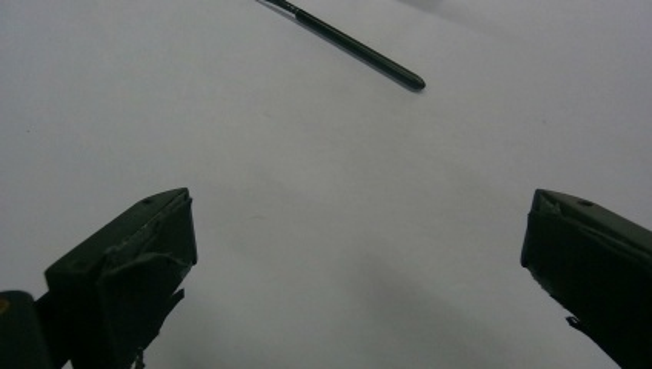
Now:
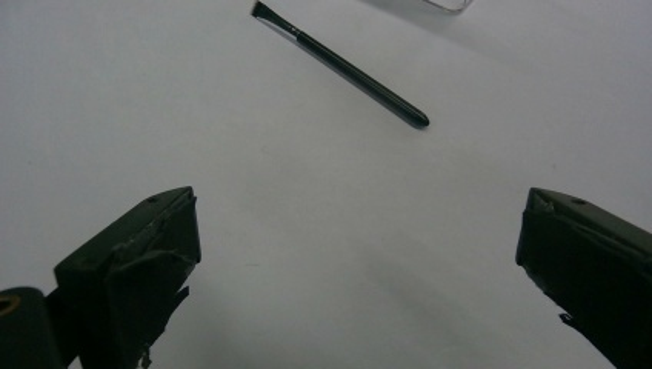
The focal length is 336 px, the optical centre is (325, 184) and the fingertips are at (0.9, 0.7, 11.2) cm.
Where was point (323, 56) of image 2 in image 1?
[321, 31]
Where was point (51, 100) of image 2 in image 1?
[51, 76]
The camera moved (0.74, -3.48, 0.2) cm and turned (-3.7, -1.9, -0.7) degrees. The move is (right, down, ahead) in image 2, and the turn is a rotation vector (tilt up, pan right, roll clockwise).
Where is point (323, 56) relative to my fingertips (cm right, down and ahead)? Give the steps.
Match in image 1: (321, 31)
Lens distortion: small
With the camera's turn undone = (321, 31) rotated by (3.7, 1.9, 0.7) degrees = (334, 4)
Parallax in y = 4 - 56 = -52 px
Pixels from centre = 4 - 184 = -180 px
Depth = (focal length * move down - pixels from centre * move ahead) / parallax = (336 * (-3.48) - (-180) * 0.2) / (-52) = (-1169.28 - (-36)) / (-52) = -1133.28 / (-52) = 21.8 cm
Right of the camera = (x - centre x) * depth / focal length = (323 - 325) * 21.8 / 336 = -0.1 cm
Down from the camera = (y - centre y) * depth / focal length = (56 - 184) * 21.8 / 336 = -8.3 cm
Offset = (right, down, depth) - fingertips = (-0.1, -8.3, 21.8) - (0.9, 0.7, 11.2) = (-1.0, -9.0, 10.6) cm
Between the fingers? no
